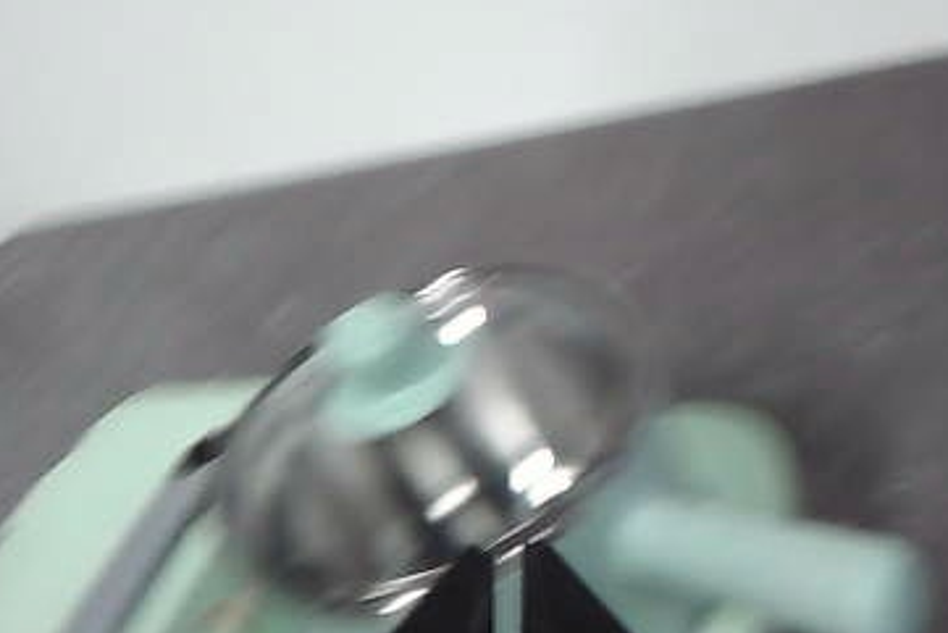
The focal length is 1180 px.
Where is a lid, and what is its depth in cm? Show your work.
Location: (447, 416)
Opposite edges: (228, 521), (639, 340)
Apparent size = √((639 - 228)² + (521 - 340)²) = 449 px
Real size ≈ 15.2 cm
Distance = focal length · real size / apparent size = 1180 · 15.2 / 449 = 39.9 cm
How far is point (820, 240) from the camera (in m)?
0.637
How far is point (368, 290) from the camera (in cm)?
78.0
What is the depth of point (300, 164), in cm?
97.7
